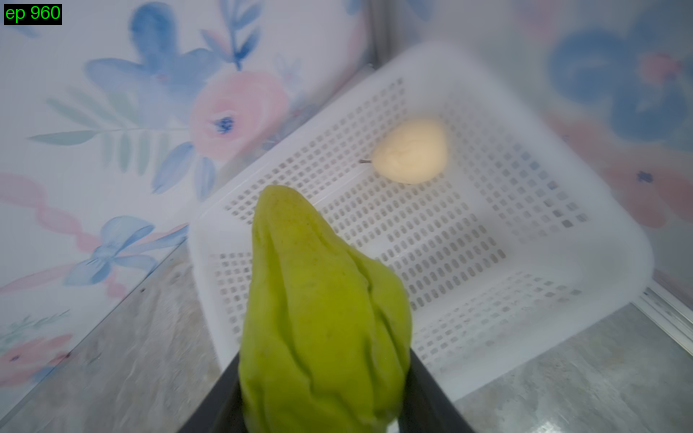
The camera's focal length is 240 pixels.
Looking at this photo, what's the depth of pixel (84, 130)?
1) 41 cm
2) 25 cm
2
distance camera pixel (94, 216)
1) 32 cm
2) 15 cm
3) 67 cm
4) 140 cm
1
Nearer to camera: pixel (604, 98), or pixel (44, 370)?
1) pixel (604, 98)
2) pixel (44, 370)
1
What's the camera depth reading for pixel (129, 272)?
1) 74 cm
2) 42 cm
2
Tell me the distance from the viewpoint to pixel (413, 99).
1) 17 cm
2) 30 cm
2
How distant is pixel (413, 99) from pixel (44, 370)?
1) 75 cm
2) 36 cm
1
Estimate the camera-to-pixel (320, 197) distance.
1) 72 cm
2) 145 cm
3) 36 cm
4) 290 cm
3
